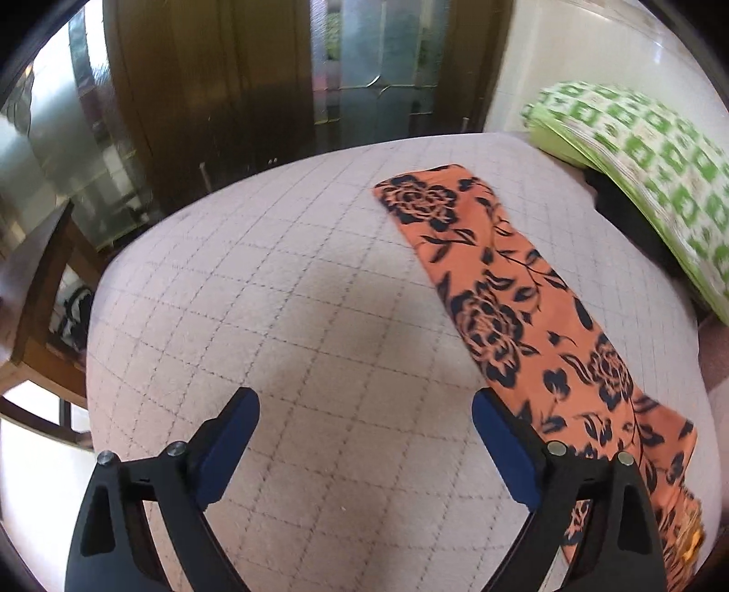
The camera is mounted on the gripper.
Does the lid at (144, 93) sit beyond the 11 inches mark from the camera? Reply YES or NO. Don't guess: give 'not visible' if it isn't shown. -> not visible
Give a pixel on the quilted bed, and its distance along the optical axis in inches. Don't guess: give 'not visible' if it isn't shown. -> (318, 318), 7.5 inches
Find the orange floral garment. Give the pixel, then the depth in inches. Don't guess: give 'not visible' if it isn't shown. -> (501, 313), 7.4 inches
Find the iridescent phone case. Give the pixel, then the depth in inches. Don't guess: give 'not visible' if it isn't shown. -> not visible
